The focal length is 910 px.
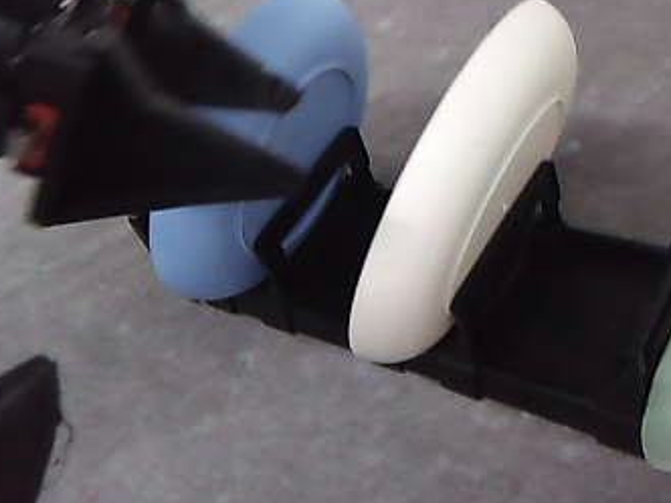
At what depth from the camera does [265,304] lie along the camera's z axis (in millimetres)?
562

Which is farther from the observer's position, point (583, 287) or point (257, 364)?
point (257, 364)

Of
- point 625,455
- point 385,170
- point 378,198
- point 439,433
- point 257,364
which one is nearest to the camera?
point 625,455

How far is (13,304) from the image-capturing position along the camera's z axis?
68.1cm

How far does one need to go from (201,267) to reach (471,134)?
0.632 feet

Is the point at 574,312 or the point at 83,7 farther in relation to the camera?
the point at 574,312

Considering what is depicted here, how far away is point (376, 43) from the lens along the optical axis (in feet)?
2.470

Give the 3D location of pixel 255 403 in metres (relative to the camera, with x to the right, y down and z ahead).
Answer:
(-0.046, 0.087, 0.540)

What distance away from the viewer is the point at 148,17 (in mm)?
352

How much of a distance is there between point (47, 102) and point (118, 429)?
0.993ft

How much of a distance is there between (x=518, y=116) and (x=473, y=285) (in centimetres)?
10.1

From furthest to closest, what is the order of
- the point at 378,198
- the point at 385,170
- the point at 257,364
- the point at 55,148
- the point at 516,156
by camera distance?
the point at 385,170 > the point at 378,198 > the point at 257,364 > the point at 516,156 > the point at 55,148

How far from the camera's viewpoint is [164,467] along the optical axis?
20.92 inches

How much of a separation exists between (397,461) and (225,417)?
0.112 meters

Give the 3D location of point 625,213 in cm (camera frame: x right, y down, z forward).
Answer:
(17.4, -2.3, 54.1)

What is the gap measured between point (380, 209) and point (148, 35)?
0.267 metres

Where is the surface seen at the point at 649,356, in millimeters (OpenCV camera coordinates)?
(146, 49, 426)

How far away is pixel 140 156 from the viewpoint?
318 mm

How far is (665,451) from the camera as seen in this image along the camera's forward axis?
37.5 centimetres

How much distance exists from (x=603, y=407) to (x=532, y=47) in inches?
6.89

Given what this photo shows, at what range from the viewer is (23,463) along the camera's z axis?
0.367 ft

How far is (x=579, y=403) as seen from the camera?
0.444m

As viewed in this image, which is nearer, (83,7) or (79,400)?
(83,7)
